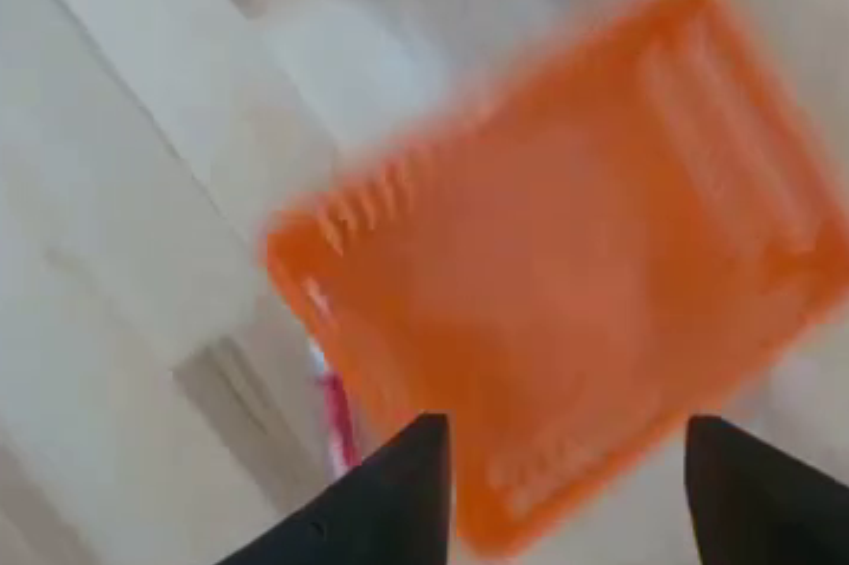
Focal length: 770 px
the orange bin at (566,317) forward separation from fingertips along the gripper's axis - 0.163 m.
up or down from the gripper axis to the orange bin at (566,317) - Down.
